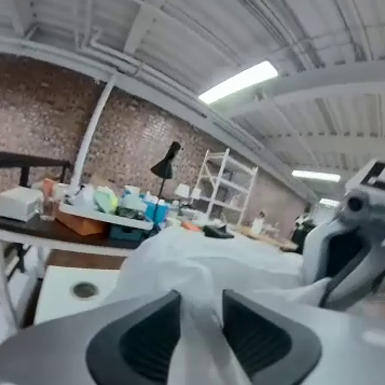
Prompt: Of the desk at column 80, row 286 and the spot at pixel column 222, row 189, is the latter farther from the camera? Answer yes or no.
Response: Yes

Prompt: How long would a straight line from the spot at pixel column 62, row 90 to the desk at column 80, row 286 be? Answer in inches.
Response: Going straight from the spot at pixel column 62, row 90 to the desk at column 80, row 286 covers 117.7 in.

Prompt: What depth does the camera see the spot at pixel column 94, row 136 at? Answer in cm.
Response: The z-distance from the camera to the spot at pixel column 94, row 136 is 231.7 cm.

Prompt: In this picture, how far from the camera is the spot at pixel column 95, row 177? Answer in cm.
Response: From where the picture was taken, the spot at pixel column 95, row 177 is about 94.6 cm away.

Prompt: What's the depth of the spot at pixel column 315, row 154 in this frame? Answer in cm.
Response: Along the camera's viewing axis, the spot at pixel column 315, row 154 is 352.3 cm out.

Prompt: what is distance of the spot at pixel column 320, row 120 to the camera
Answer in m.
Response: The spot at pixel column 320, row 120 is at a depth of 2.355 m.

